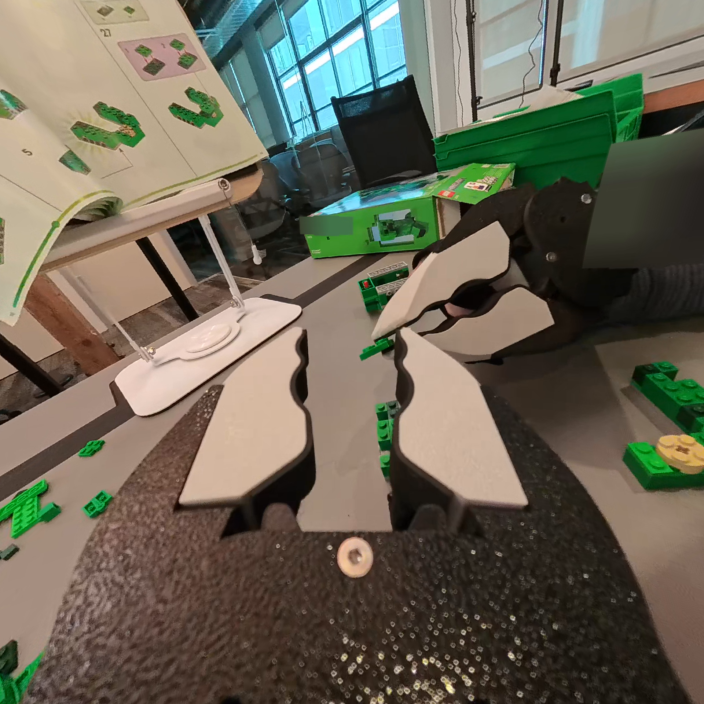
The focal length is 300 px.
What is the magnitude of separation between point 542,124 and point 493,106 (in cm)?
408.5

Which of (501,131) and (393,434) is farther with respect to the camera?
(501,131)

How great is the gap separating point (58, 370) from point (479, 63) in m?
5.175

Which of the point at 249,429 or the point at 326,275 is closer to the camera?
the point at 249,429

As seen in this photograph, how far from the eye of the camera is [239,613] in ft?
0.142

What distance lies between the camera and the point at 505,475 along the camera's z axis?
2.64 inches

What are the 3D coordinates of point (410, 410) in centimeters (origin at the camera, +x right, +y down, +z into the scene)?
(1.7, 1.7, 8.4)

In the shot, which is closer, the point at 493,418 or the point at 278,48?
the point at 493,418

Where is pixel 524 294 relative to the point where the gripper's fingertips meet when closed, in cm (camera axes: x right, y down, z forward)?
(9.1, -2.2, 1.3)

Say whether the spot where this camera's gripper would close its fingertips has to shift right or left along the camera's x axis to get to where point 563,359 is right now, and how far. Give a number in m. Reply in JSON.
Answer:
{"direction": "right", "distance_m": 0.154}

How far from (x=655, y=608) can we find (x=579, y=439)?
0.245 ft

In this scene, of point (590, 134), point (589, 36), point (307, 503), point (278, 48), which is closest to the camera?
point (307, 503)

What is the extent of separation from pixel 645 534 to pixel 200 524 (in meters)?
0.174

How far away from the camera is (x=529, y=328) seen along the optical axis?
0.157 m

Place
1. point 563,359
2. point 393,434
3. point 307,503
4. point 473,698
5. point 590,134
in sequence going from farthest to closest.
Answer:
point 590,134
point 563,359
point 307,503
point 393,434
point 473,698

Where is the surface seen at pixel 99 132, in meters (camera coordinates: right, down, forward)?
(-0.234, -0.204, 0.274)

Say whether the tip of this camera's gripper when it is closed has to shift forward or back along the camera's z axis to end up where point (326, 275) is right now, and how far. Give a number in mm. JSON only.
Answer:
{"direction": "forward", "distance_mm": 356}

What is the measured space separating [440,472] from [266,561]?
0.040m

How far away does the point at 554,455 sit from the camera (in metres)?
0.072

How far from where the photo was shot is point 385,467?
17.0 centimetres

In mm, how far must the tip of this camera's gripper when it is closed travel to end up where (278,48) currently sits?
6883

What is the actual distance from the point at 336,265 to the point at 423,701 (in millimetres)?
533

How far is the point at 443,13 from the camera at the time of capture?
10.056 ft

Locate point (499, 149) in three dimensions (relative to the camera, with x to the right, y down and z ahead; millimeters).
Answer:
(261, -357, 522)

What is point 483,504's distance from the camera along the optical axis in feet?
0.203

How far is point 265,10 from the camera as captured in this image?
4314mm

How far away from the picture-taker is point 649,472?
0.133m
